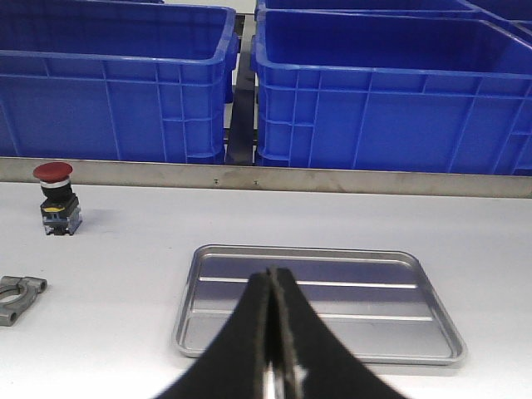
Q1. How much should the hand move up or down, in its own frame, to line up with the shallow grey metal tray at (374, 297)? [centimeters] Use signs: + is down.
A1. 16

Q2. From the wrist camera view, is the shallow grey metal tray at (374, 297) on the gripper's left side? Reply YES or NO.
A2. NO.

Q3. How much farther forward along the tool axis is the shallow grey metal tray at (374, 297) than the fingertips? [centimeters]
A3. 23

